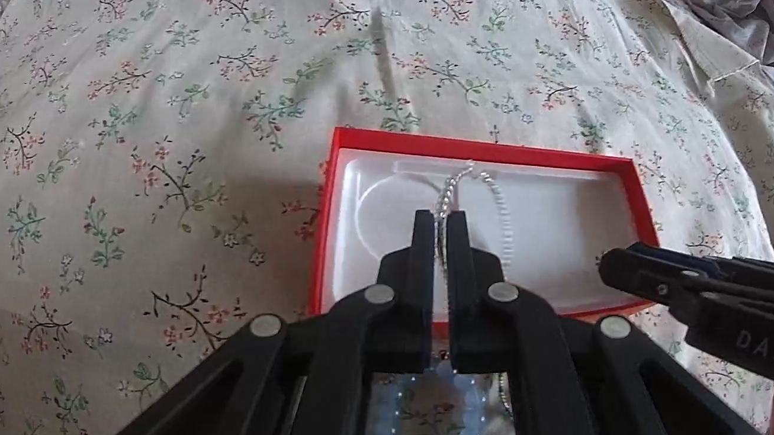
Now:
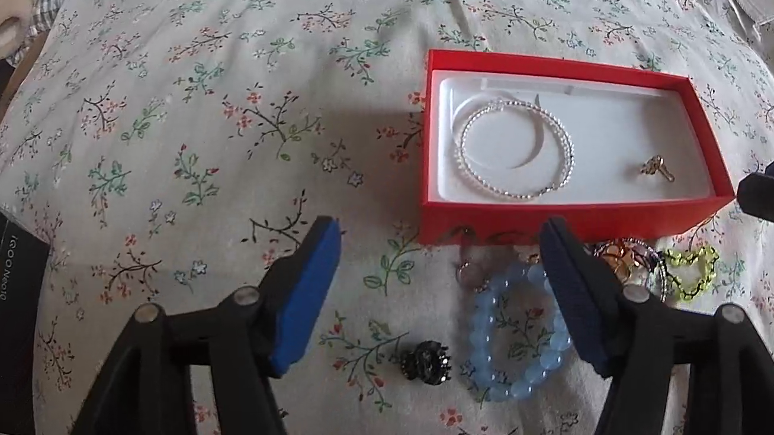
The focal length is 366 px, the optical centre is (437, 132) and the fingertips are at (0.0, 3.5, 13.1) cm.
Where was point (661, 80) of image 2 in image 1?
[599, 162]
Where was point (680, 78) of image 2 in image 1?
[621, 159]
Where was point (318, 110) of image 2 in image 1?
[223, 177]
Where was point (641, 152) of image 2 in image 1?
[571, 245]
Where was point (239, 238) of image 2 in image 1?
[141, 310]
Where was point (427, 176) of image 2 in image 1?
[322, 269]
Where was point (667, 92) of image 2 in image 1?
[606, 174]
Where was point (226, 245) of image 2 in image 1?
[129, 315]
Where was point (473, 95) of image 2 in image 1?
[382, 178]
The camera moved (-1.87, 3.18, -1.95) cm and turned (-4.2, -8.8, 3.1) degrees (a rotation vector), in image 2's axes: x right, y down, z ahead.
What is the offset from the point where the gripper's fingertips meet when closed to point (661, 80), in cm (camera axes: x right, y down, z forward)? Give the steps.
Match in image 1: (599, 162)
Lens distortion: too large to triangulate
Depth ≈ 20.8 cm
Right of the camera ≈ 14.9 cm
Down from the camera ≈ -3.4 cm
From the fingertips = (right, down, depth) - fingertips = (14.9, -3.4, 20.8) - (0.0, 3.5, 13.1) = (14.9, -6.9, 7.7) cm
Between the fingers? no
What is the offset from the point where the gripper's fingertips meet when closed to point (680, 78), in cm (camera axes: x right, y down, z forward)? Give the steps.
Match in image 1: (621, 159)
Lens distortion: too large to triangulate
Depth ≈ 20.5 cm
Right of the camera ≈ 16.4 cm
Down from the camera ≈ -3.6 cm
From the fingertips = (right, down, depth) - fingertips = (16.4, -3.6, 20.5) - (0.0, 3.5, 13.1) = (16.4, -7.1, 7.4) cm
Between the fingers? no
